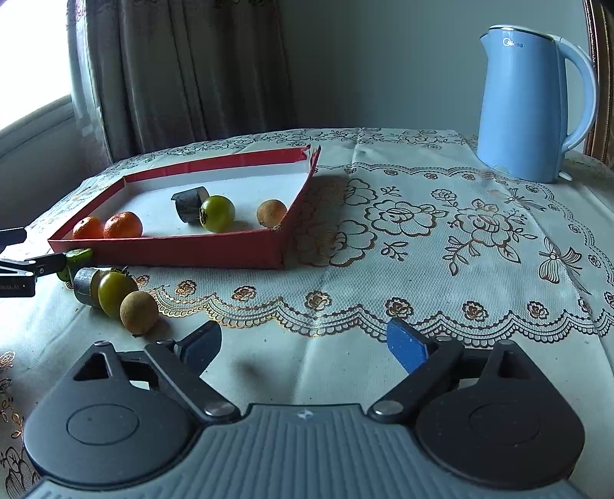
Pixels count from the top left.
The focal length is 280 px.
- nearest to cam (pixel <250, 84>|pixel <204, 256>): Pixel <204, 256>.
- pixel <231, 260> camera distance: 21.4 cm.
- distance pixel <337, 426> to pixel <231, 260>: 17.6 cm.
- pixel <182, 75> range from camera: 76.5 cm.
- pixel <392, 141> observed depth: 45.7 cm.
- viewer distance to pixel <302, 392>: 13.5 cm.
